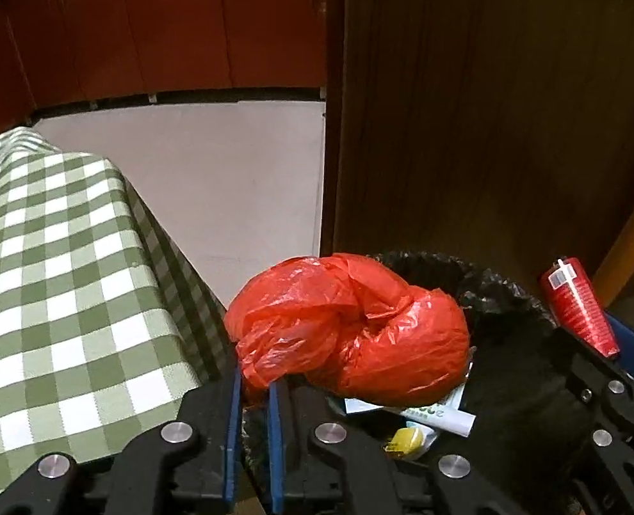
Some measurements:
<question>The small yellow scrap at column 406, row 437 from the point at column 554, row 171, distance, in centimeters? Return JSON.</question>
<answer>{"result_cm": 47.8}</answer>
<question>Compare the depth of the small yellow scrap at column 406, row 437 and the point at column 292, row 491; which is closer to the camera? Return JSON.</question>
<answer>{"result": "point at column 292, row 491"}</answer>
<question>Tell me how much more distant the point at column 184, row 241 is than the black plastic sack at column 512, row 358. Use centimeters. Return JSON.</question>
<answer>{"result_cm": 77.0}</answer>
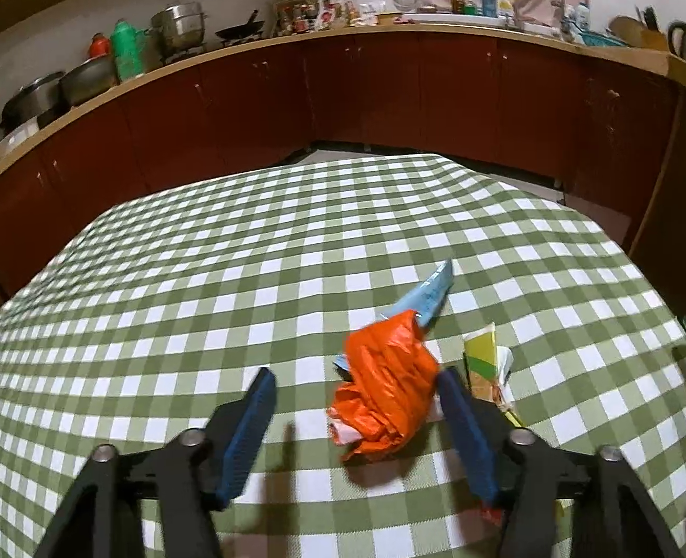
<question>The blue wrapper at column 430, row 290 from the yellow-green wrapper at column 485, row 359, distance, in centimeters? Return JSON.</question>
<answer>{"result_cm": 4.9}</answer>
<question>Compare the depth of the yellow-green wrapper at column 485, row 359 and the orange plastic bag at column 385, row 390; which is closer to the camera? Return JSON.</question>
<answer>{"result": "orange plastic bag"}</answer>
<question>Tell me how much more distant the point at column 616, row 189 is than the blue wrapper at column 430, row 290. Use centimeters. Return JSON.</question>
<answer>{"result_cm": 32.8}</answer>
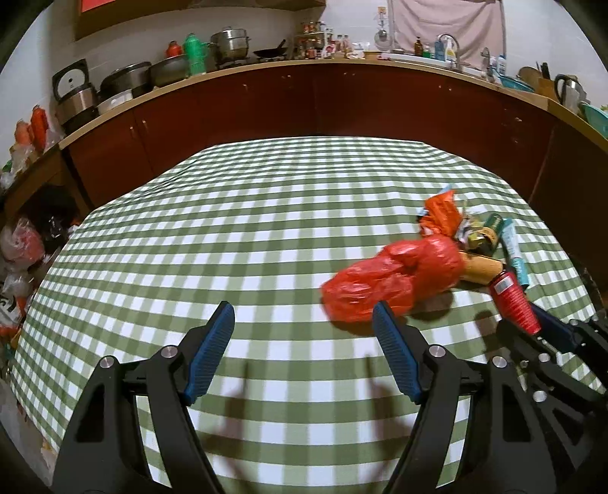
<question>The point at column 267, row 146 from the orange wrapper at column 440, row 214, distance, in centimeters? Return JSON.</question>
<answer>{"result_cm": 39.0}</answer>
<question>Compare the depth of the crumpled red plastic bag at column 391, row 279 and the desk at column 235, row 243; which is closer to the camera? Return JSON.</question>
<answer>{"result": "crumpled red plastic bag"}</answer>
<question>Tell me how much more distant the dark green bottle at column 494, row 224 is than the brown bottle at column 483, row 267. Use centimeters. Return JSON.</question>
<answer>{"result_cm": 2.9}</answer>
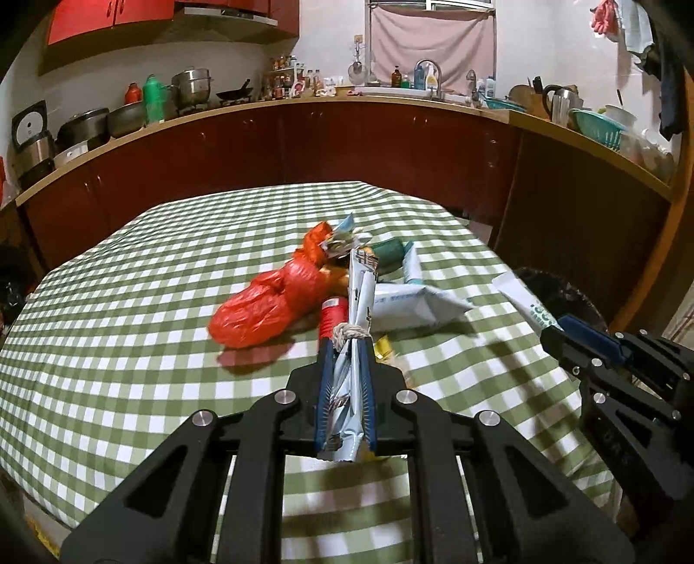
<question>The red plastic bag at column 269, row 304 from the pale blue foil wrapper at column 362, row 291, distance, in centimeters? Return JSON.</question>
<answer>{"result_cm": 8.2}</answer>
<question>Compare the depth of the point at column 436, row 180 and the pale blue foil wrapper at column 362, row 291; which is closer to the camera? Return JSON.</question>
<answer>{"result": "pale blue foil wrapper at column 362, row 291"}</answer>
<question>Tell me how much more distant the point at column 531, row 199 is than the red plastic bag at column 269, row 304. Use centimeters. Return JSON.</question>
<answer>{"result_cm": 35.5}</answer>
